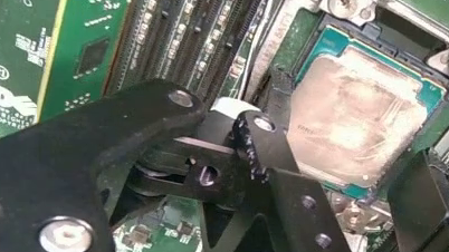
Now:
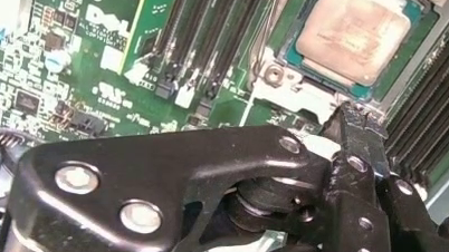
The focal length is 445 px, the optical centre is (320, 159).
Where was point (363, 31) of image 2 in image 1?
[361, 123]
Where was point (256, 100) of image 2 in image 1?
hidden
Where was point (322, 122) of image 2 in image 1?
hidden
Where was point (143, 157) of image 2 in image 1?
on the gripper
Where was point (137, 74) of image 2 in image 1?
hidden
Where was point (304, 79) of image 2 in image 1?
hidden
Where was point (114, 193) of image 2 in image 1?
on the gripper
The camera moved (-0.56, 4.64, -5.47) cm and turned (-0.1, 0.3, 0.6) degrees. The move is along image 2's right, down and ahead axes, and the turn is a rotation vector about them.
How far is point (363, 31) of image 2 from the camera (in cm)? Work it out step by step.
Match in image 1: (361, 123)
Lens distortion: small
Corrected for the turn = (361, 123) rotated by (0.1, -0.3, -0.6) degrees = (358, 122)
Shift in y = 122 − 31 = 91 px
Pixels from centre = 122 − 159 = -37 px
Depth = (focal length × move down − pixels from centre × move ahead) ÷ shift = (445 × 4.64 − (-37) × (-5.47)) ÷ 91 = (2064.8 − 202.39) ÷ 91 = 1862.41 ÷ 91 = 20.5 cm
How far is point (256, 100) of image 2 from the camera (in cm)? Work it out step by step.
Match in image 1: hidden, so can't triangulate
Depth ≈ 23.1 cm
